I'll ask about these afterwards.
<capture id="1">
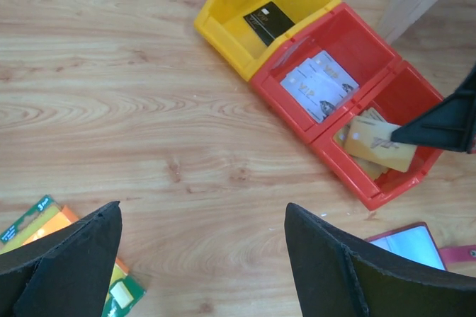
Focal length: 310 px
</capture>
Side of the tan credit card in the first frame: right.
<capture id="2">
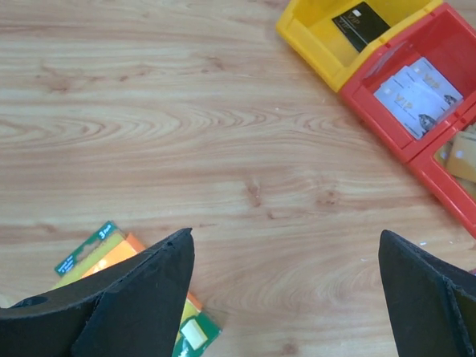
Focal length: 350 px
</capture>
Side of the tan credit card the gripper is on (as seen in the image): left
